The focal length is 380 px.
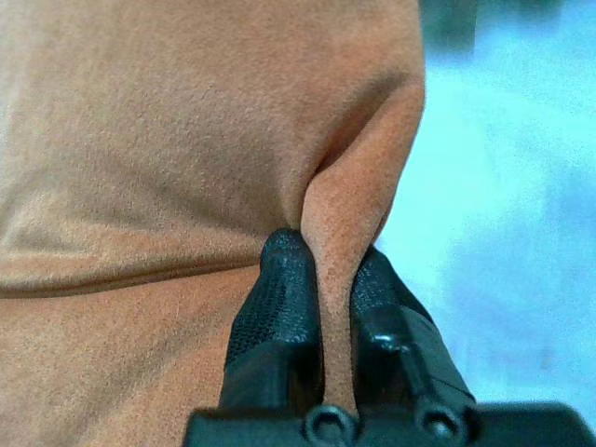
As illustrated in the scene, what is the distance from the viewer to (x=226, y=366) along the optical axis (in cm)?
6.2

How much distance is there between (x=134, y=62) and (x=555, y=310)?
1.127ft

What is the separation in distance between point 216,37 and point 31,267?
9.5cm

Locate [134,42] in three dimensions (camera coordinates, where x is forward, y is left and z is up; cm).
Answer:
(8.8, 3.9, 4.2)

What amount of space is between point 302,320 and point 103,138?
2.81 inches

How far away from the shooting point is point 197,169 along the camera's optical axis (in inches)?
3.61

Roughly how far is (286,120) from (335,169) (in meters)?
0.01

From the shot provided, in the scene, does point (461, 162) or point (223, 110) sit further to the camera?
point (461, 162)

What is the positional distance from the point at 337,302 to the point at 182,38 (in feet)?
0.22

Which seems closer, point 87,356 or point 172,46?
point 172,46

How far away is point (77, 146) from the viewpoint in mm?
100

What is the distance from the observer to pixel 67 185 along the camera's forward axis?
0.11 m

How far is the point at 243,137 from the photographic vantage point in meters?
0.09

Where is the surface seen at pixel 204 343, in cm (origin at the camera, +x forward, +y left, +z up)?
(9.9, 2.5, -3.2)

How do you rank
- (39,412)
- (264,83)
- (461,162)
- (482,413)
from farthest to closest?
(461,162)
(39,412)
(264,83)
(482,413)

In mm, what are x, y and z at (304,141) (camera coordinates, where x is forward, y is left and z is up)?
(82, -1, 17)

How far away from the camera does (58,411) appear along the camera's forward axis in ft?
0.34

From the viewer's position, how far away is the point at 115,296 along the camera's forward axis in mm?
115

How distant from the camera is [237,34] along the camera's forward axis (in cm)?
8.1

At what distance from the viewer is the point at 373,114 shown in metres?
0.08

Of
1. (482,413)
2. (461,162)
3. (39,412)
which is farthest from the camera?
(461,162)

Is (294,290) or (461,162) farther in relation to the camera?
(461,162)
